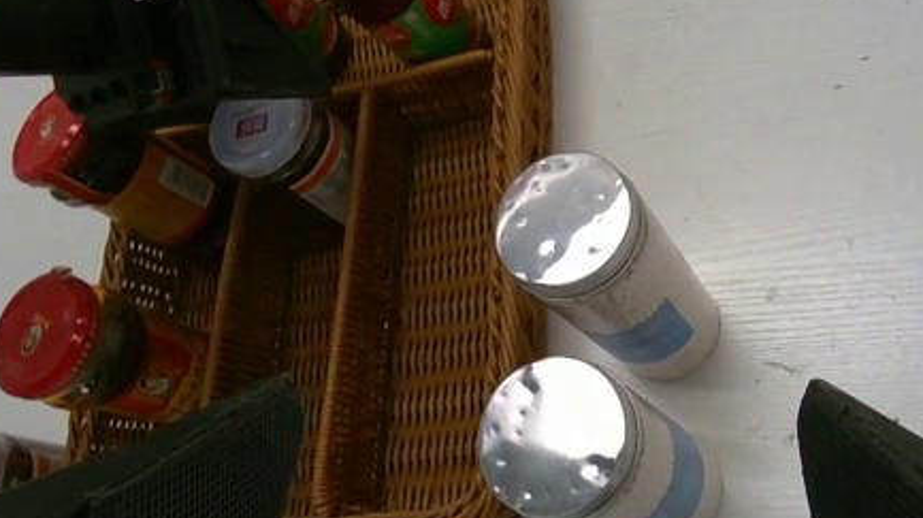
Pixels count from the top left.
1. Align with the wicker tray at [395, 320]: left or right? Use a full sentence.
To bring the tool in line with the wicker tray at [395, 320], nudge it left.
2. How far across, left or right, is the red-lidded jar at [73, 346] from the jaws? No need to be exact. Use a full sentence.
The left-right offset of the red-lidded jar at [73, 346] with respect to the end effector is 10 inches to the left.
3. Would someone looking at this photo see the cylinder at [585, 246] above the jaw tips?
Yes.
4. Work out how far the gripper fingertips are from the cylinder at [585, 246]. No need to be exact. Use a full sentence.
Measured at the fingertips, my distance to the cylinder at [585, 246] is 7 inches.
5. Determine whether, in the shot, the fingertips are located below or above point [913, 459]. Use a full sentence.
The fingertips appear above point [913, 459] in the shot.
